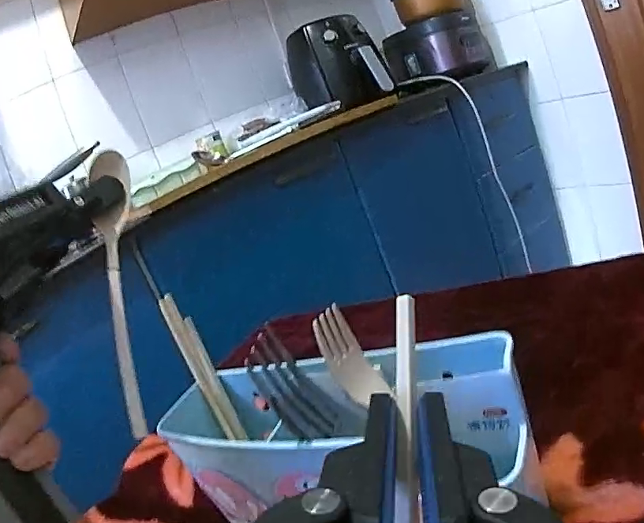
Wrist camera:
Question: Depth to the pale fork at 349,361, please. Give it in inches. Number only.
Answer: 8.8

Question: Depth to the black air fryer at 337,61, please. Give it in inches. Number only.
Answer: 47.4

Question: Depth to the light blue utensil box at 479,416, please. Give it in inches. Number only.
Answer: 8.6

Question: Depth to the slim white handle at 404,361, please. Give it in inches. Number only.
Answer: 5.3

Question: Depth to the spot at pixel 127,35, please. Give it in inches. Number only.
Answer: 47.2

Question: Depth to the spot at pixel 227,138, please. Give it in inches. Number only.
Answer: 53.6

